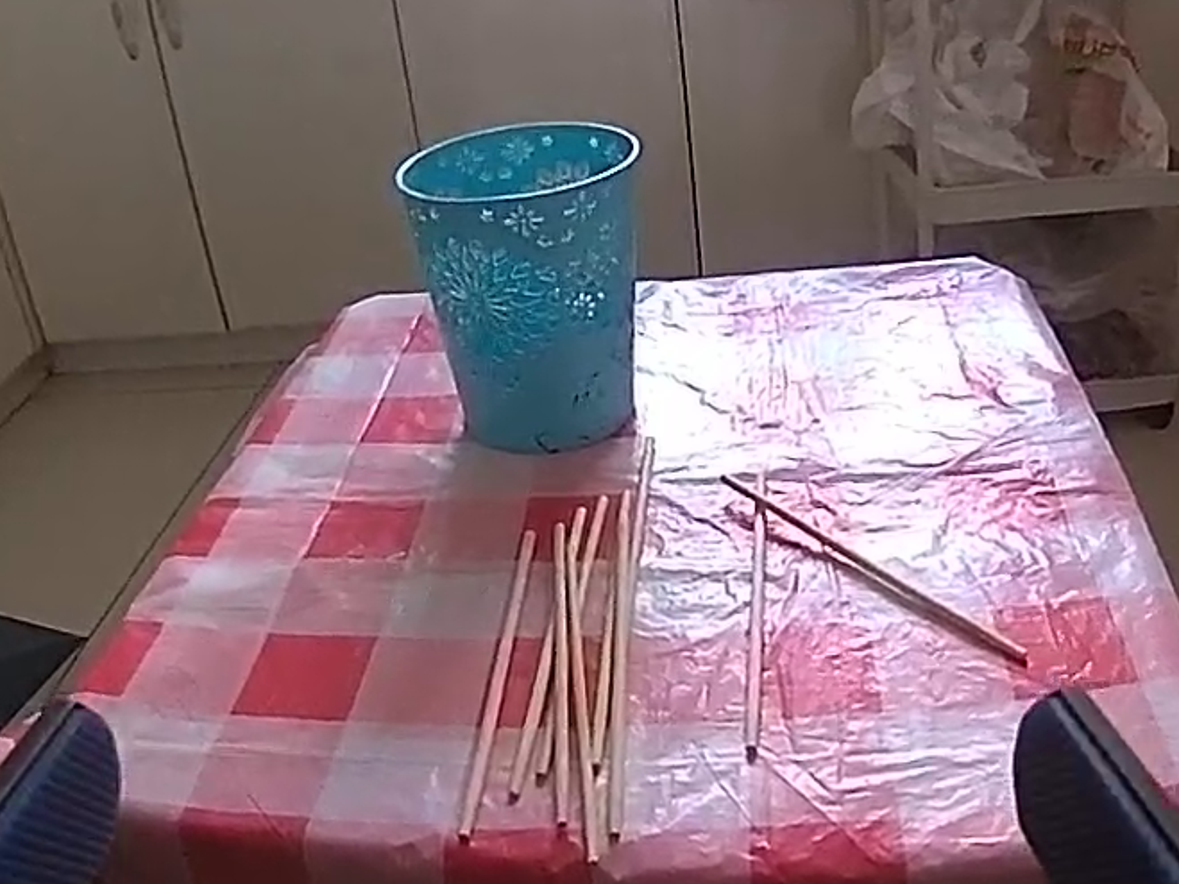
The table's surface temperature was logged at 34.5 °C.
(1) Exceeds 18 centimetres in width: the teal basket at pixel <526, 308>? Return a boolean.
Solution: false
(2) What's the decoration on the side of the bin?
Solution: It has a floral cut-out pattern around its upper part.
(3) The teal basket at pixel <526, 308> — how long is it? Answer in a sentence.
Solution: It comes to about 19.9 centimetres.
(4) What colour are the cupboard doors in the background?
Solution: Off-white
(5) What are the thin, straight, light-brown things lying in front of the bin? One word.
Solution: Sticks
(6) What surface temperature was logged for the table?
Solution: The table's surface temperature was logged at 34.5 °C.
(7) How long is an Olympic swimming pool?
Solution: An Olympic swimming pool is 50 metres long.
